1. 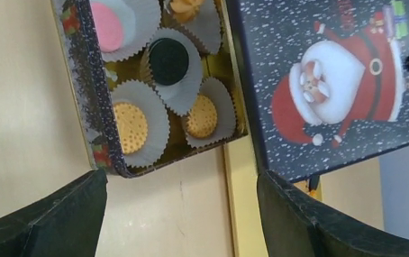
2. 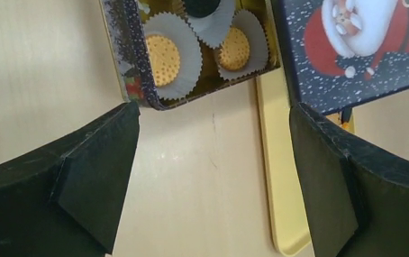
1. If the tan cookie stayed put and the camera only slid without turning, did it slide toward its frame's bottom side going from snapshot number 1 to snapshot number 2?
Yes
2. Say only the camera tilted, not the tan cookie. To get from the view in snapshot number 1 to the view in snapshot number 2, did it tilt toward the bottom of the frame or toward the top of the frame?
Toward the bottom of the frame
